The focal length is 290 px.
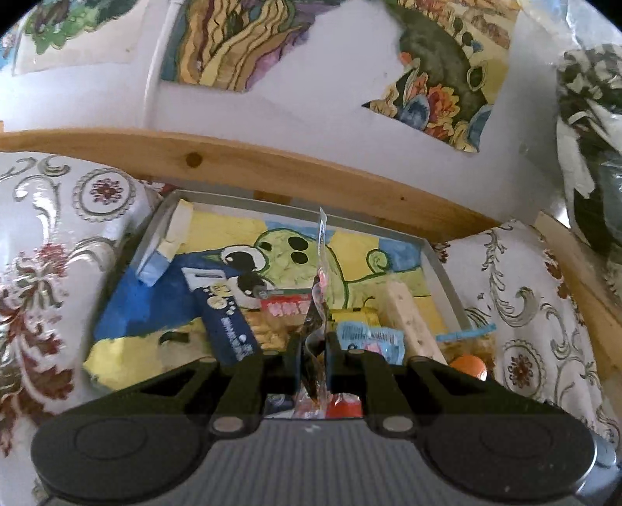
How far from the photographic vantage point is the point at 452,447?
47 mm

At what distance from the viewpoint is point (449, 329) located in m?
0.31

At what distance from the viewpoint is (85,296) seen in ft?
0.58

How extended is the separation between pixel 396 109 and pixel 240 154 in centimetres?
24.7

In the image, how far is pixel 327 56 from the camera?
0.32 m

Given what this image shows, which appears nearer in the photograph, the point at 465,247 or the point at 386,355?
the point at 386,355

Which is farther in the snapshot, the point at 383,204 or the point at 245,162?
the point at 383,204

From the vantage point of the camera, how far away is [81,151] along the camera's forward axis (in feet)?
0.82

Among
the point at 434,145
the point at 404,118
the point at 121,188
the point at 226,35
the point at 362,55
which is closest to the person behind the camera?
the point at 121,188

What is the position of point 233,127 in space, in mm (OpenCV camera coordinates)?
(-111, -198, 353)

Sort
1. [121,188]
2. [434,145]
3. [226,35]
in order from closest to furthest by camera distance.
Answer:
[121,188]
[226,35]
[434,145]

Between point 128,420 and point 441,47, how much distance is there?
1.742 feet

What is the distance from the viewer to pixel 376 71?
1.114 ft

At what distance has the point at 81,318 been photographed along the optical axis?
169mm

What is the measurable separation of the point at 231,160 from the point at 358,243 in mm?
195

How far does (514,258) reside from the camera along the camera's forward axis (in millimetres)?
331

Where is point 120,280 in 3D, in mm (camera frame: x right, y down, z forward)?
(-169, 8, 211)

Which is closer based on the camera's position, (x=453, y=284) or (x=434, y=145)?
(x=453, y=284)

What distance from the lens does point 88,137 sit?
24.7 centimetres

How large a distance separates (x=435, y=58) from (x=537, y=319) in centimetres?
40.5

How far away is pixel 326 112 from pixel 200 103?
17.7 centimetres

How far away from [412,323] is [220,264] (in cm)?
20.6

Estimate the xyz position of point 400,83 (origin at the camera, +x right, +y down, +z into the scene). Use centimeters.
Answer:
(13.2, -28.3, 35.6)
